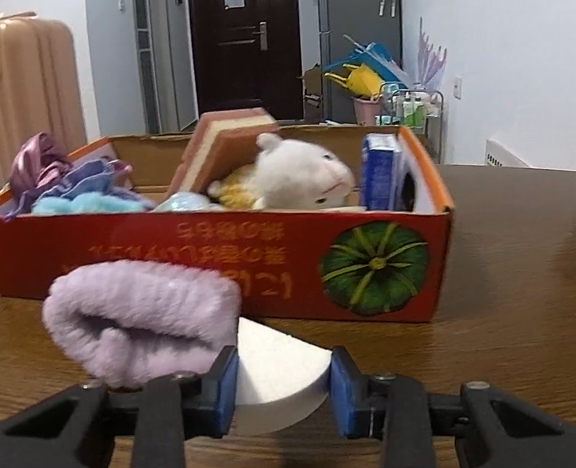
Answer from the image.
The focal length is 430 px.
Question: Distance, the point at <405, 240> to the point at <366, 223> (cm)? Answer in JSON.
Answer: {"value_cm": 2.2}

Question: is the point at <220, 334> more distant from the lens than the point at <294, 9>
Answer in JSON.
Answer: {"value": false}

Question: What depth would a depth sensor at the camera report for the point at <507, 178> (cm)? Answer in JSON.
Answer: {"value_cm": 47.3}

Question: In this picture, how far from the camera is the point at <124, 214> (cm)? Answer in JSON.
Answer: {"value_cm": 22.9}

